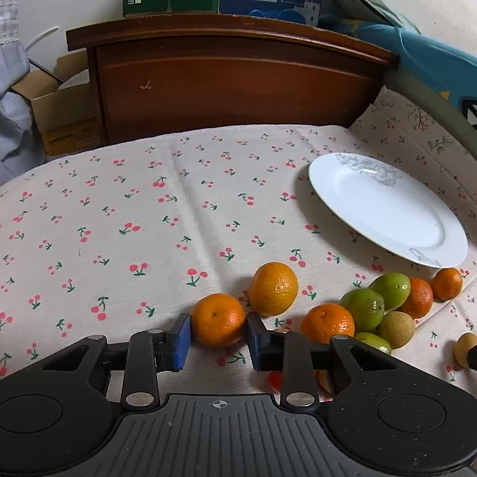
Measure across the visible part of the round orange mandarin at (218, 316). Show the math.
Physical span: about 3.2 cm
Edges: (218, 293), (218, 348)
Span in pixels = 348 - 293 = 55 px
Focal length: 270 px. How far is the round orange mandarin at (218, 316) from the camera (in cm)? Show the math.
Distance from the camera = focal length * physical span / span in pixels = 270 * 3.2 / 55 = 15.7 cm
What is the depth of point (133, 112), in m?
0.321
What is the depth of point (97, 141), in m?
0.454
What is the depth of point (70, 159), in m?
0.284
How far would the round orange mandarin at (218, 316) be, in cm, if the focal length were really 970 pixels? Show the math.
Distance from the camera = focal length * physical span / span in pixels = 970 * 3.2 / 55 = 56.4 cm
